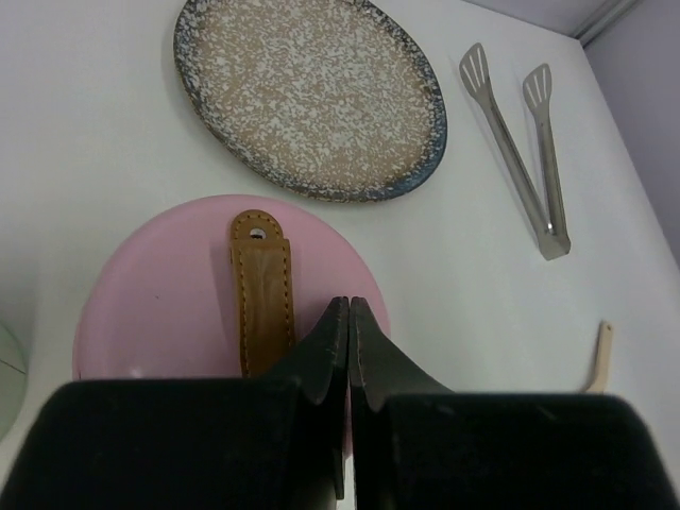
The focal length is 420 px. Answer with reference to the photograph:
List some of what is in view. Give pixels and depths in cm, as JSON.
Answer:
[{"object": "pink box", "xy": [158, 299], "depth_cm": 12.7}]

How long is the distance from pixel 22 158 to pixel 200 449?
0.334 meters

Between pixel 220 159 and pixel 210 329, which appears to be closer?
pixel 210 329

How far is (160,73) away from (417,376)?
14.19 inches

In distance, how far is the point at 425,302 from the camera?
0.371 m

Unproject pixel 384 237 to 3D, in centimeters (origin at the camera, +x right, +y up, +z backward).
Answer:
(3.5, 1.7, -37.8)

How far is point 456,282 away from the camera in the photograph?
39.4 cm

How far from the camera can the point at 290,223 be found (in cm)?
15.6

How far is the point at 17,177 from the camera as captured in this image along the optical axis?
27.4 centimetres

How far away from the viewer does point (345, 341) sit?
0.336 ft

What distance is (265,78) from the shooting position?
1.249 ft

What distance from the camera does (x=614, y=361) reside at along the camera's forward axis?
1.460 feet

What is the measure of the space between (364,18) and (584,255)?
1.229ft

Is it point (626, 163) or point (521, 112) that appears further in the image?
point (626, 163)

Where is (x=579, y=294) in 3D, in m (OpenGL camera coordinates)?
(0.262, -0.044, -0.460)

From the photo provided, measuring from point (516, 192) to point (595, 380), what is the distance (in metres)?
0.216

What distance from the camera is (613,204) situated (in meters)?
0.555

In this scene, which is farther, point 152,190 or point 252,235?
point 152,190
